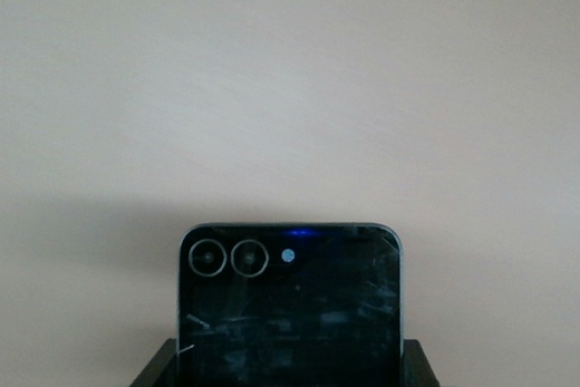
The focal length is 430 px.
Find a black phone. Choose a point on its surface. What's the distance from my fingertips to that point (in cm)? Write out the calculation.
Where the fingertips would meet: pixel (292, 355), depth ~ 16.4 cm
Black phone: pixel (289, 338), depth ~ 13.2 cm
Ahead = object depth - fingertip depth = 13.2 - 16.4 = -3.2 cm
Right of the fingertips ~ 0.1 cm
Down from the fingertips ~ -1.8 cm
Distance = sqrt(ahead**2 + right**2 + down**2) = sqrt((-3.2)**2 + 0.1**2 + (-1.8)**2) = 3.7 cm
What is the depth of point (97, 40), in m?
0.21
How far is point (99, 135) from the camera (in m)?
0.22
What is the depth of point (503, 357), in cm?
25.5
